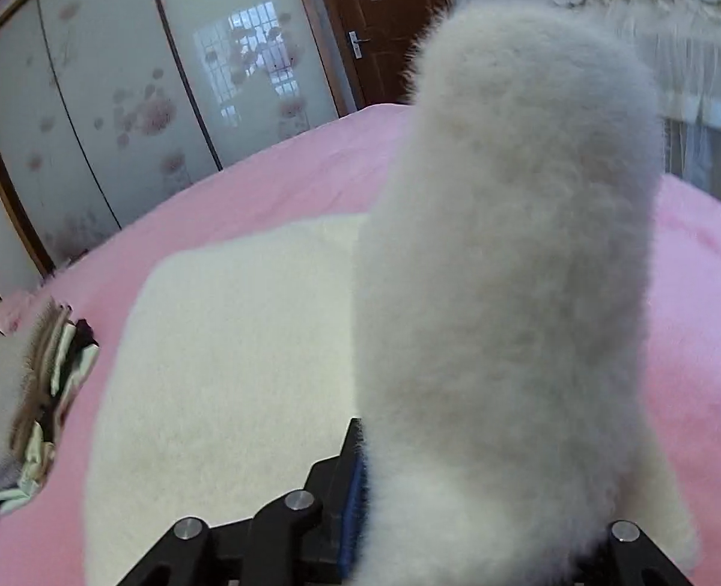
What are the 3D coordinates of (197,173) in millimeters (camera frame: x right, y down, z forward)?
(-903, -670, 1839)

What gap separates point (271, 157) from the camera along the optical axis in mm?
1014

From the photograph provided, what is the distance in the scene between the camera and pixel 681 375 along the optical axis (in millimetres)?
141

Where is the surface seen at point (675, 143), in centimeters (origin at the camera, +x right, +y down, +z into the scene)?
(75.9, -41.4, 62.3)

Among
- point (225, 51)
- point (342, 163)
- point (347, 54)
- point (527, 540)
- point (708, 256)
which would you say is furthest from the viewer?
point (347, 54)

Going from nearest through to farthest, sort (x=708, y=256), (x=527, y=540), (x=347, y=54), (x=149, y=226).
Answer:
(x=527, y=540)
(x=708, y=256)
(x=149, y=226)
(x=347, y=54)

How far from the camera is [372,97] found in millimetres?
2395

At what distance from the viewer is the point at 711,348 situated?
0.143 metres

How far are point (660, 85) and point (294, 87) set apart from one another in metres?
1.671

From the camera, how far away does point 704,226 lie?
9.07 inches

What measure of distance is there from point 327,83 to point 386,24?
0.915 metres

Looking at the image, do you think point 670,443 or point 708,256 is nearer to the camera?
point 670,443

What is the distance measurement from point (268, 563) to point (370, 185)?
491 mm

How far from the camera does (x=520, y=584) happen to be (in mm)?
50

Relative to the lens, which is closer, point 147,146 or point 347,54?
point 147,146

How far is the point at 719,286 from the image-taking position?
0.173 metres

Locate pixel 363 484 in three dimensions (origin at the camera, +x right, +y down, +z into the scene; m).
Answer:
(0.000, 0.048, 0.085)

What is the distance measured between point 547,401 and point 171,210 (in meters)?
1.130

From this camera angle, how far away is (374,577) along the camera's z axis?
61 mm

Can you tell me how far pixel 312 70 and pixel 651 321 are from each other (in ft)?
6.565

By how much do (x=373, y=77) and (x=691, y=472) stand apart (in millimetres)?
2751

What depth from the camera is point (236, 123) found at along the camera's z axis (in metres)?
1.762
